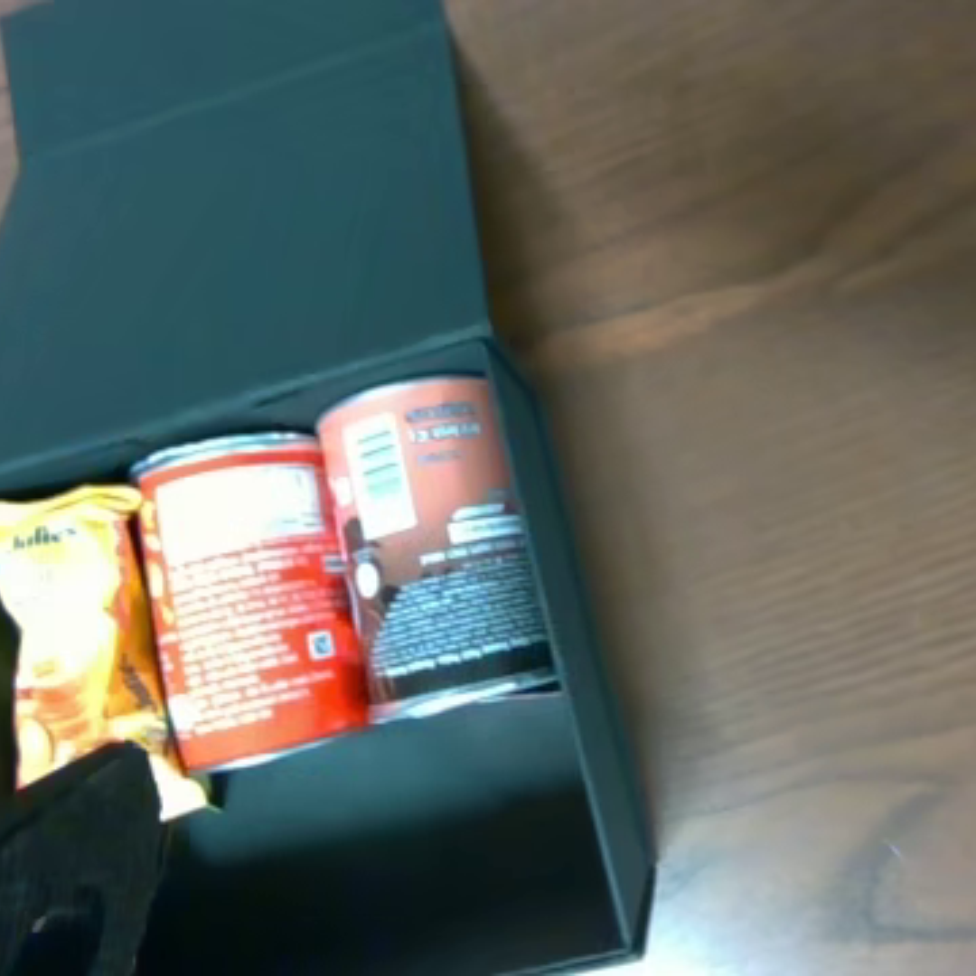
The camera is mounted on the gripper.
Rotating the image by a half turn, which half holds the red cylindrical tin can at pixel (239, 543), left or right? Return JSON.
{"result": "right"}

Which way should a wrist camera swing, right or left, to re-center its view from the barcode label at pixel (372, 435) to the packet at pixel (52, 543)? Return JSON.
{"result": "left"}

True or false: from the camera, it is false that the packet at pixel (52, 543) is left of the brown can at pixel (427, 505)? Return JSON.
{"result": "false"}

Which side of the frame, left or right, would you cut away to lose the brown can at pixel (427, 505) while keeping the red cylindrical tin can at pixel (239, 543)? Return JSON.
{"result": "right"}

